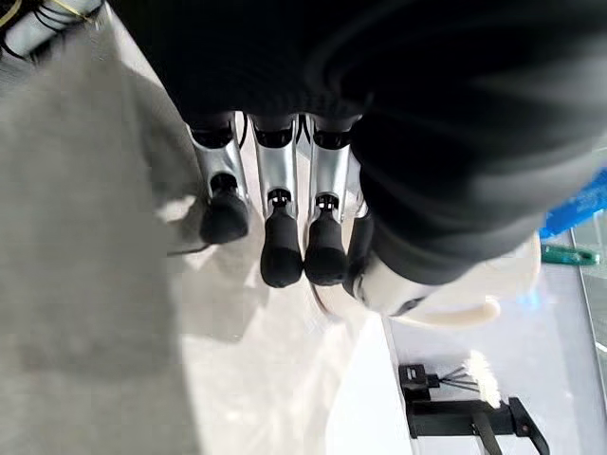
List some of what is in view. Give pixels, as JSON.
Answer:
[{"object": "cup", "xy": [455, 295]}]

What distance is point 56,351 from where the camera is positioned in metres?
0.11

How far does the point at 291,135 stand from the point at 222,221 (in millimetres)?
47

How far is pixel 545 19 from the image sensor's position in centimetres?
3.9

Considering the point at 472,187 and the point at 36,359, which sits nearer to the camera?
the point at 472,187

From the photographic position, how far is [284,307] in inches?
7.04

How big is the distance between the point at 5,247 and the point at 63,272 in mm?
22

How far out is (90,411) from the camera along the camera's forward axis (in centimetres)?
11.0

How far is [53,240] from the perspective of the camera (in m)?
0.12

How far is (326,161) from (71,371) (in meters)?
0.13

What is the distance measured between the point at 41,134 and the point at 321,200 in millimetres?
122

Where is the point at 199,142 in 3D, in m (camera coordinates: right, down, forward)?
(-0.039, -0.037, 0.106)

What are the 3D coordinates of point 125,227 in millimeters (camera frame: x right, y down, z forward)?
(-78, -8, 126)

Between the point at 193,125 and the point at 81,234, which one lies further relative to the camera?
the point at 81,234

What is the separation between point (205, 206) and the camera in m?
0.14

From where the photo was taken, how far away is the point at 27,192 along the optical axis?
4.74 inches

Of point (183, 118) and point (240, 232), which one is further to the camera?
point (240, 232)

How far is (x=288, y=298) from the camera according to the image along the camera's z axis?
0.19 m
